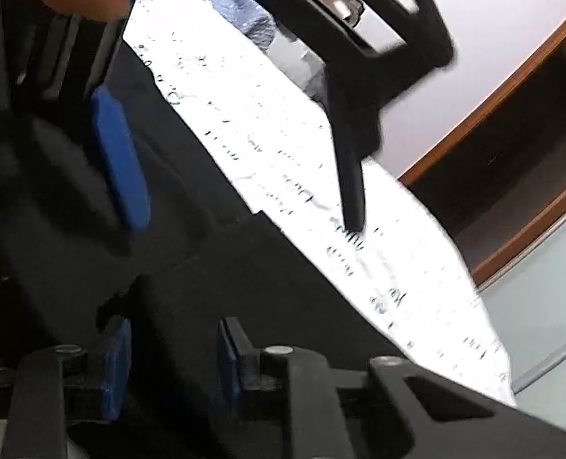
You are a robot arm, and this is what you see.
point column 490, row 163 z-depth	3958mm
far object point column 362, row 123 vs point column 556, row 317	Point column 556, row 317
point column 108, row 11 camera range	136mm
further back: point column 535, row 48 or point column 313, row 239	Point column 535, row 48
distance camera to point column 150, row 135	274mm
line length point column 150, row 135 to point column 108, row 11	140mm
